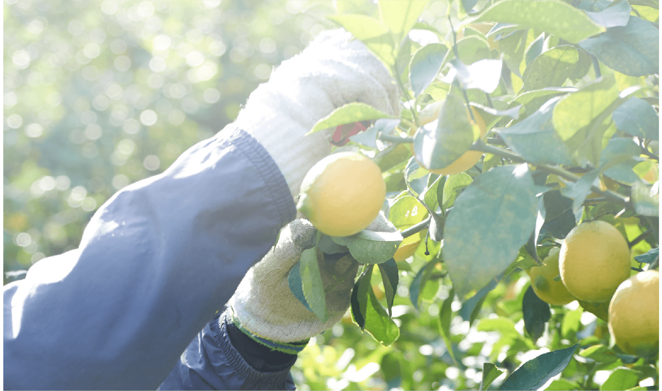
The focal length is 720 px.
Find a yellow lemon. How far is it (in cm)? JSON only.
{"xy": [342, 193], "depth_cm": 53.3}
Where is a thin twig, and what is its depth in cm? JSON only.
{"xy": [549, 169], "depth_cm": 49.3}
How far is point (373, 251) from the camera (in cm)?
55.4
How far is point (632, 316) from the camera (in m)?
0.488
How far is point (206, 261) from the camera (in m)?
0.678
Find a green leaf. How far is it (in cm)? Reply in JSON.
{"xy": [489, 225], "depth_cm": 46.5}
